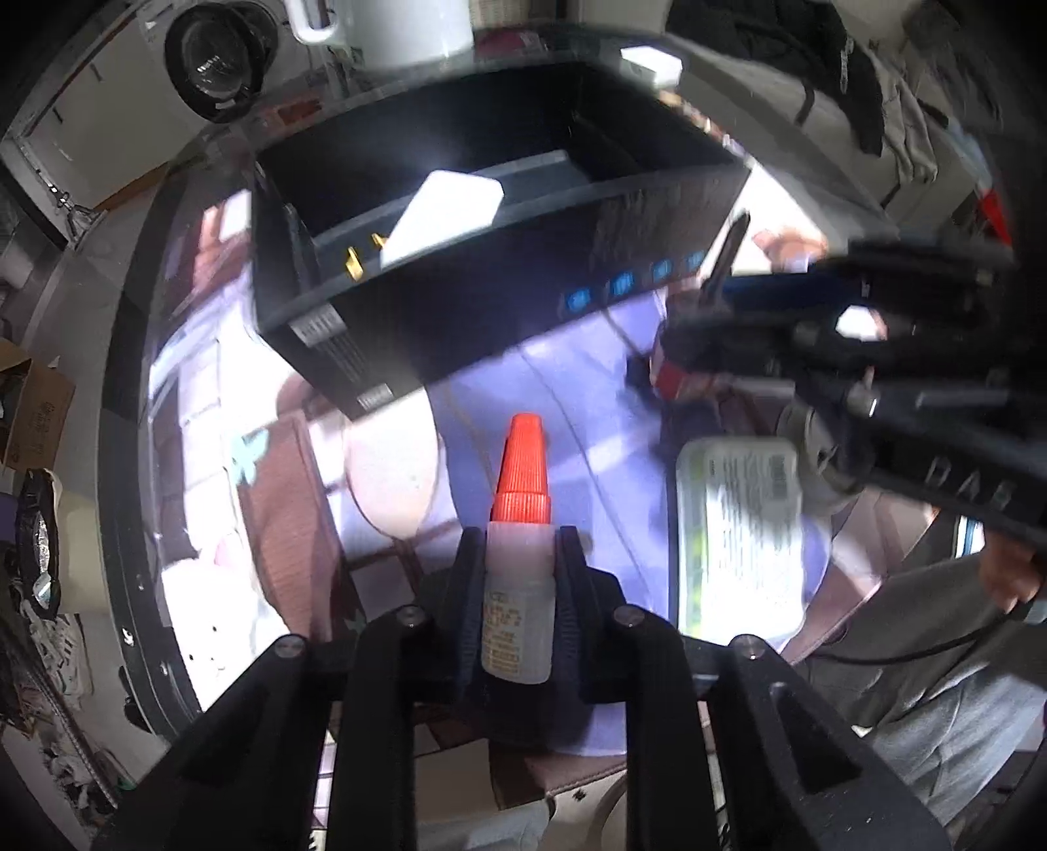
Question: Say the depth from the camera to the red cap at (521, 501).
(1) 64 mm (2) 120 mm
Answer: (2) 120 mm

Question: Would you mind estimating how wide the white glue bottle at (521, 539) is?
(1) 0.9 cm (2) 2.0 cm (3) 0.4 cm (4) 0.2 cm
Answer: (2) 2.0 cm

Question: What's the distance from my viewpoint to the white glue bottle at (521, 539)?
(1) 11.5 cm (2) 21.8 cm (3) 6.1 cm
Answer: (1) 11.5 cm

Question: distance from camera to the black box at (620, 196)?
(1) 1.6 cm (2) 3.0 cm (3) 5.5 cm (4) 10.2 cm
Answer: (4) 10.2 cm

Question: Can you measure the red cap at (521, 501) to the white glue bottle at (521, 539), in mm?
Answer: 12 mm

